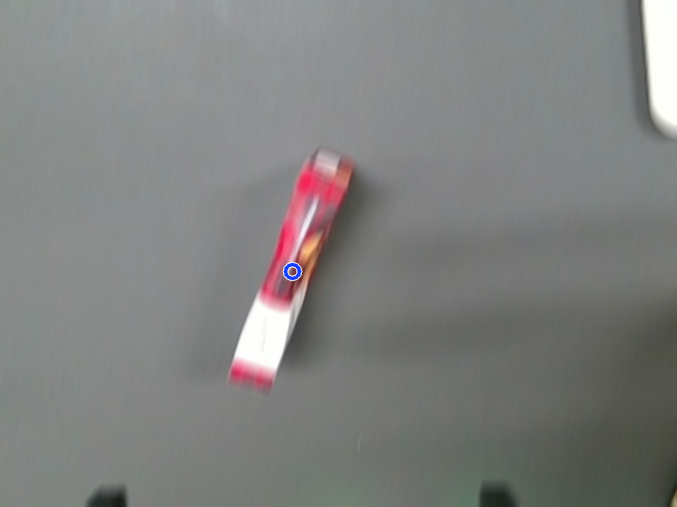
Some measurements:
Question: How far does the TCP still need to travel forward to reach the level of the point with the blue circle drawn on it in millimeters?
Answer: 385

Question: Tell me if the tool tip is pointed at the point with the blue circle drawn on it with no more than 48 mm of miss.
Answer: yes

